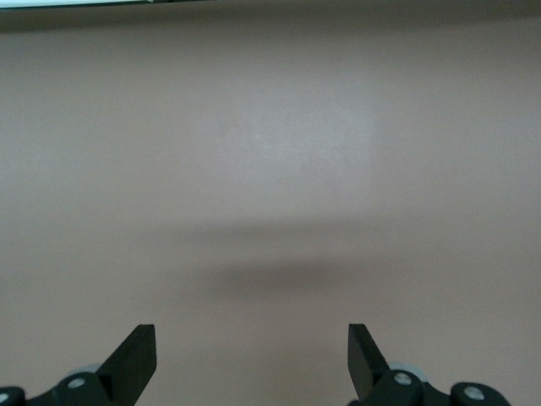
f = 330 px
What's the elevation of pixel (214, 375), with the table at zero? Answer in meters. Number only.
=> 0.000
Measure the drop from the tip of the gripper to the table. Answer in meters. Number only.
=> 0.378
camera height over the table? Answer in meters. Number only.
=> 0.535
